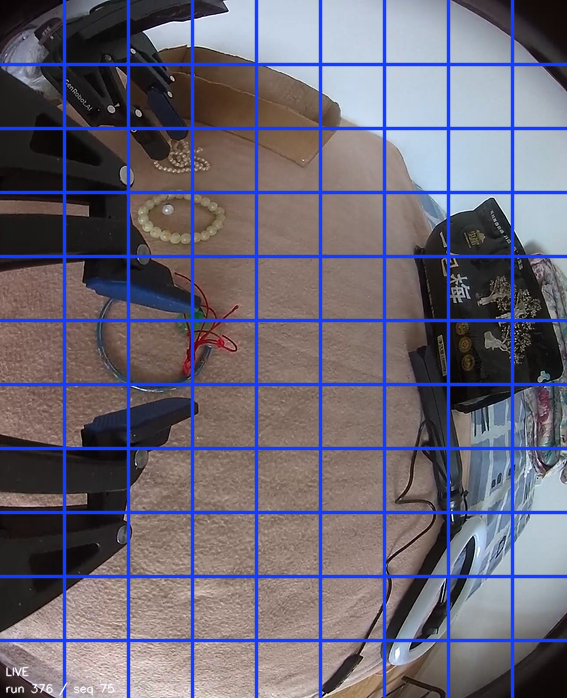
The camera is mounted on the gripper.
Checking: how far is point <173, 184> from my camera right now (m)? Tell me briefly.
0.182 meters or so.
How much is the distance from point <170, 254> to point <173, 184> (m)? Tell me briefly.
Around 0.075 meters.
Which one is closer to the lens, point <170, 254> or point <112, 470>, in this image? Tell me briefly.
Point <112, 470> sits closer.
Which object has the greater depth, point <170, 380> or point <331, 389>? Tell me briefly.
That would be point <331, 389>.
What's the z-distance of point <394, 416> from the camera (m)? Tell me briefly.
It's about 0.217 meters away.
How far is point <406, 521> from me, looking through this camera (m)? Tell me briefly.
I'd say 0.195 meters.
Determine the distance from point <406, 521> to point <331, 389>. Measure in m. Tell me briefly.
Just about 0.163 meters.
